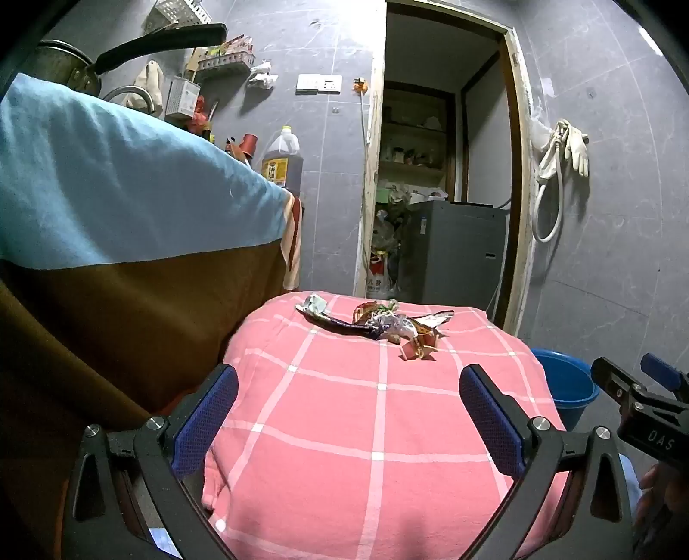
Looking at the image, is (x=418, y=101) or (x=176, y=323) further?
(x=418, y=101)

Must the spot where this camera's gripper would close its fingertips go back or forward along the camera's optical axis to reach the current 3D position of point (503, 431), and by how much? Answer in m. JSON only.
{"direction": "back", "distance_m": 0.064}

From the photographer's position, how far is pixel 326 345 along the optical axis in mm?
356

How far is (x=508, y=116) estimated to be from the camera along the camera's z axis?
1133 mm

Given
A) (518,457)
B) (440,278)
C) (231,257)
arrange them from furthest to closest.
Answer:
(440,278) → (231,257) → (518,457)

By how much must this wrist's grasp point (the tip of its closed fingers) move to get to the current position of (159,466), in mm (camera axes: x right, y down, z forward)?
(-48, 11, -87)

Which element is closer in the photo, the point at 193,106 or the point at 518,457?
the point at 518,457

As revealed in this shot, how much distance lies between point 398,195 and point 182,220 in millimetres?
2007

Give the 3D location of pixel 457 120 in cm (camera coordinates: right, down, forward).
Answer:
(97.3, -149.3, 182.4)

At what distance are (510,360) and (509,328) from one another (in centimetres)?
86.0

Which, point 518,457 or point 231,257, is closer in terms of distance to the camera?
point 518,457

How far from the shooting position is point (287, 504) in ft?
0.44

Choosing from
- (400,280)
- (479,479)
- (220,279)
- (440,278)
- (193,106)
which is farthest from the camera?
(400,280)

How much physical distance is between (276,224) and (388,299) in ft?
4.73

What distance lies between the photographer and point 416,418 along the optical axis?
23.1 cm

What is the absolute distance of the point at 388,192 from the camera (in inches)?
77.55

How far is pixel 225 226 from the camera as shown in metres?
0.30

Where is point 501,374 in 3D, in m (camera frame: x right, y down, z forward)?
(0.212, 0.115, 0.303)

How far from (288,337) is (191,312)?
0.14 m

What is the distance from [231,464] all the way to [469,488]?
186 mm

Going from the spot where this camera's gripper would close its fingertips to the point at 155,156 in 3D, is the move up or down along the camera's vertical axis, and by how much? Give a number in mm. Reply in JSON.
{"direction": "up", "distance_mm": 140}

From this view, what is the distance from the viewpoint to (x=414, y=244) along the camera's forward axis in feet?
4.93

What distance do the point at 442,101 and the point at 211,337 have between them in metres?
2.61

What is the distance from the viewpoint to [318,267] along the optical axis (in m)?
0.95

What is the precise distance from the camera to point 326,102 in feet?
2.63

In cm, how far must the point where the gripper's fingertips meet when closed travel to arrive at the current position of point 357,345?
24.0

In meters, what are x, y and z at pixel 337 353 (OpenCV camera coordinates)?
(-0.011, 0.082, 0.341)
